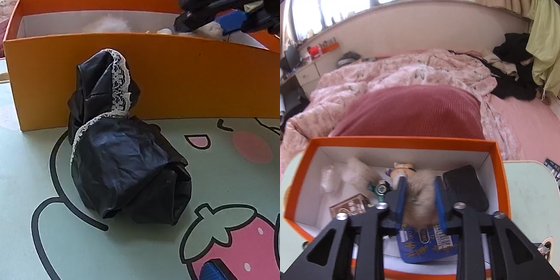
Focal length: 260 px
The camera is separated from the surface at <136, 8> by 0.250 m.
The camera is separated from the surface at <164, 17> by 0.262 m.
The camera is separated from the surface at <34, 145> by 0.157 m.
